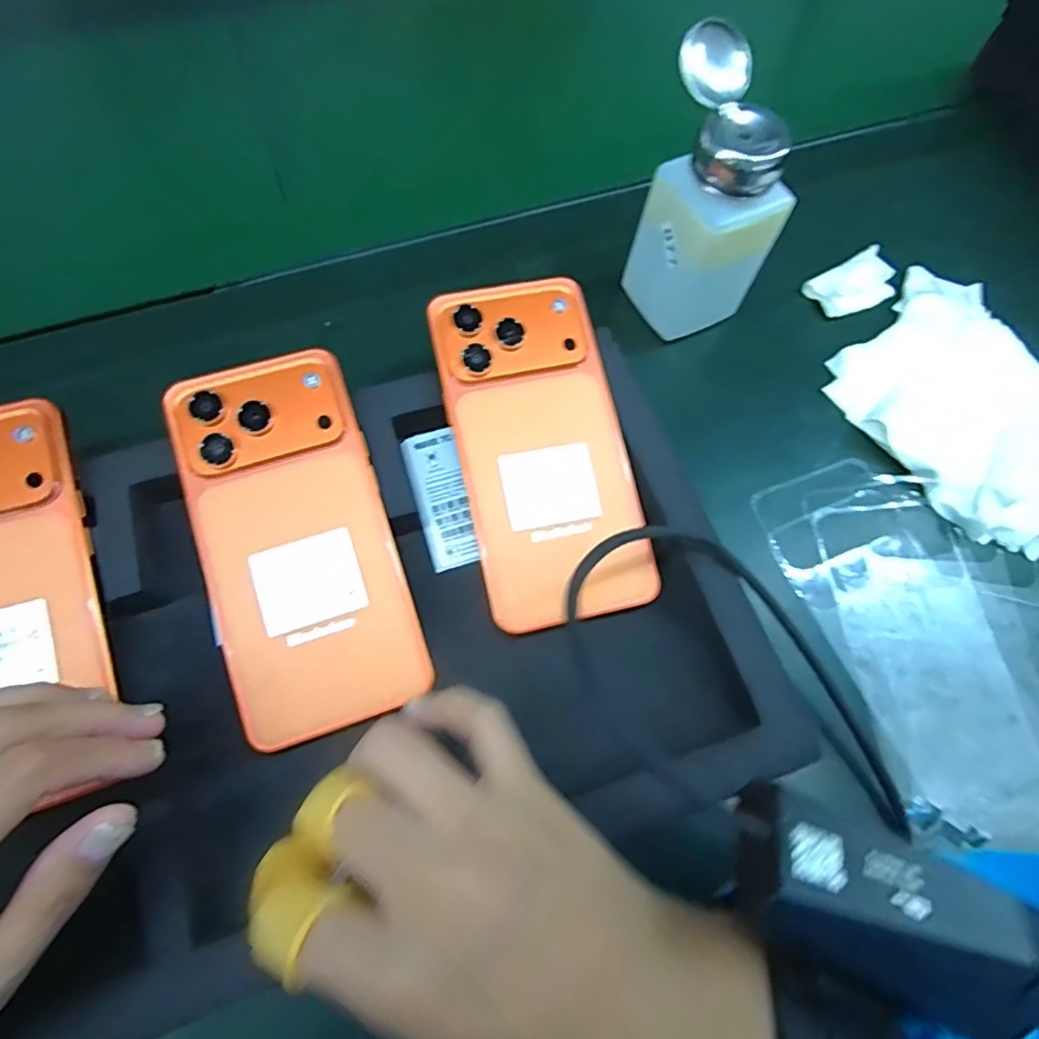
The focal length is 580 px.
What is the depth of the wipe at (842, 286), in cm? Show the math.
Edge pixels: (820, 308), (893, 267)
Real size across the line of sight ≈ 5.1 cm
Size in pixels = √((893 - 820)² + (308 - 267)²) = 84 px
Distance = focal length × real size / size in pixels = 580 × 5.1 / 84 = 35.2 cm
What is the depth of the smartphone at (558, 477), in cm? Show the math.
Edge pixels: (503, 286), (584, 618)
Real size across the line of sight ≈ 15.7 cm
Size in pixels = √((584 - 503)² + (618 - 286)²) = 342 px
Distance = focal length × real size / size in pixels = 580 × 15.7 / 342 = 26.6 cm
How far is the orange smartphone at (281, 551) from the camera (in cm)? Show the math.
Edge pixels: (238, 367), (348, 727)
Real size across the line of sight ≈ 15.9 cm
Size in pixels = √((348 - 238)² + (727 - 367)²) = 376 px
Distance = focal length × real size / size in pixels = 580 × 15.9 / 376 = 24.5 cm
